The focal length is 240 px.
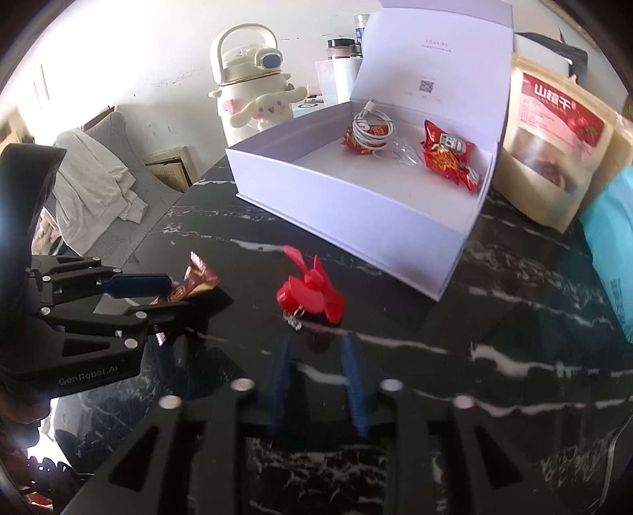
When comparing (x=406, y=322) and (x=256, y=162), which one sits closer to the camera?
(x=406, y=322)

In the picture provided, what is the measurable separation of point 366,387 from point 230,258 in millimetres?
149

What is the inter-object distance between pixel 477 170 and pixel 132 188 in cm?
92.9

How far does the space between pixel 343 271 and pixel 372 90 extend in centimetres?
28.5

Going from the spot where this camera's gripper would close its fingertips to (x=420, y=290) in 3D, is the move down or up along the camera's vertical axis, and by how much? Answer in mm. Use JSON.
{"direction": "up", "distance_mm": 26}

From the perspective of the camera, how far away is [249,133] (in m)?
0.25

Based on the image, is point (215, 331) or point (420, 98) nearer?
point (215, 331)

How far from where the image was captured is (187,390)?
125 mm

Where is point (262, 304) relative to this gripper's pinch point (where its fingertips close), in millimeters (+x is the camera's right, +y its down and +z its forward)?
(-36, -17, 31)

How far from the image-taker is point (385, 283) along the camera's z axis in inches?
6.30

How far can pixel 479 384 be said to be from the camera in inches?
4.27

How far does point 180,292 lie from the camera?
157 millimetres

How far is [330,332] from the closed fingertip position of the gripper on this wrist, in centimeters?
1.7

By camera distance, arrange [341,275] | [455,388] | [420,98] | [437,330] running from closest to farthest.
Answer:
[455,388] < [437,330] < [341,275] < [420,98]

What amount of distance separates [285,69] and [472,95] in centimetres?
45.6

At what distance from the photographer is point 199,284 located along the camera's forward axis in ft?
0.51

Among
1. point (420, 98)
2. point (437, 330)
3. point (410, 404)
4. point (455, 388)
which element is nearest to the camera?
point (410, 404)

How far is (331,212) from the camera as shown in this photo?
166mm

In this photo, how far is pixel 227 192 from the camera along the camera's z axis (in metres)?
0.26

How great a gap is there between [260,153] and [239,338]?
7.57 inches

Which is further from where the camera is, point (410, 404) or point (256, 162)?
point (256, 162)

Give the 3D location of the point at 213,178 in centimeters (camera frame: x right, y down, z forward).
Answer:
(-13.4, -12.8, 28.7)

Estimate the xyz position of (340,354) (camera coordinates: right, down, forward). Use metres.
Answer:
(0.014, 0.046, 0.134)

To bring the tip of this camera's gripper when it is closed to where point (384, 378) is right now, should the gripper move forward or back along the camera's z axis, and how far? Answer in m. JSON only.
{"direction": "back", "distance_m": 0.044}

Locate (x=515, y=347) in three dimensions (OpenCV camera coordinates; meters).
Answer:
(0.135, 0.049, 0.116)

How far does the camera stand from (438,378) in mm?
117

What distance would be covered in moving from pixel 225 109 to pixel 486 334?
1.088 ft
